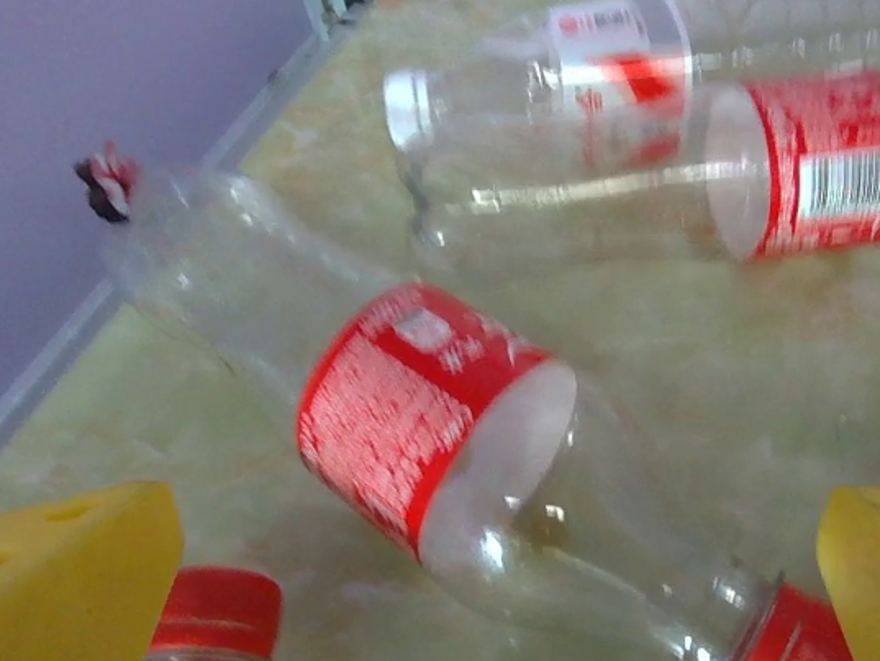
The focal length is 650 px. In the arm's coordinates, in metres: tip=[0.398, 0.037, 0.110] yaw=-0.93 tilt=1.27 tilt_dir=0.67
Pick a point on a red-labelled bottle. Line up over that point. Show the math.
Red-labelled bottle: pixel (441, 440)
Spot straight below the gripper: (533, 646)
Error right in the image ≈ -0.017 m
Error up in the image ≈ 0.026 m
Image right, in the arm's axes = (cos(yaw), sin(yaw)) = (cos(-0.93), sin(-0.93)) = (0.598, -0.802)
Image up, in the arm's axes = (-sin(yaw), cos(yaw)) = (0.802, 0.598)
Move = error right × image right + error up × image up = -0.017 × (0.598, -0.802) + 0.026 × (0.802, 0.598) = (0.011, 0.029) m
Target = tip + move = (0.398, 0.037) + (0.011, 0.029) = (0.409, 0.066) m
Distance to move = √(0.011² + 0.029²) = 0.031 m
Lined up before the move (within 0.02 m)? 0.031 ≥ 0.02, so no
